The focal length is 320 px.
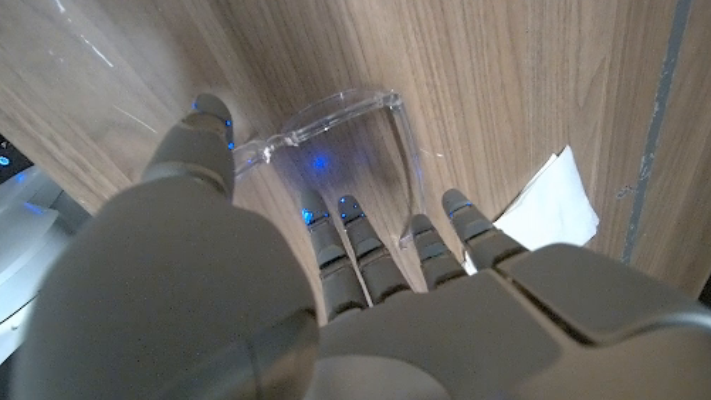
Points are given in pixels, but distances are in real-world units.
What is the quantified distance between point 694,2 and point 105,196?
48.1cm

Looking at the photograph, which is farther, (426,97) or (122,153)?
(426,97)

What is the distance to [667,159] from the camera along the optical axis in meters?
0.384

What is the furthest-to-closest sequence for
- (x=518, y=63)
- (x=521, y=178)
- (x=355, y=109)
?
1. (x=521, y=178)
2. (x=518, y=63)
3. (x=355, y=109)

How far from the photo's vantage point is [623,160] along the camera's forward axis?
354 mm

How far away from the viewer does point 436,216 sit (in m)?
0.289

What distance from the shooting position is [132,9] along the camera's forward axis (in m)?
0.158

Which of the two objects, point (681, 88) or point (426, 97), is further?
point (681, 88)

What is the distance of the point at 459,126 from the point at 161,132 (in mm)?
208

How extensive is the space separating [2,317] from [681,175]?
81.6 cm

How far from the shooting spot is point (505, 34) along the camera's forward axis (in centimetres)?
23.6

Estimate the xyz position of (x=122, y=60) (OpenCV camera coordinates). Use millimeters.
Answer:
(-118, -64, 165)

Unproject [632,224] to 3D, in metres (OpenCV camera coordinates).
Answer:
(0.376, 0.032, 0.428)

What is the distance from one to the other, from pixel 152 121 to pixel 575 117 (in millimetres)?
339

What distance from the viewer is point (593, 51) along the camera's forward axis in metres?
0.272

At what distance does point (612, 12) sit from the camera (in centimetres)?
26.1

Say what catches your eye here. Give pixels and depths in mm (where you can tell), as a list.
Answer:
- glasses (341, 112)
- tissue (549, 204): 333 mm

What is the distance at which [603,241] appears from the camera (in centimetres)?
42.2
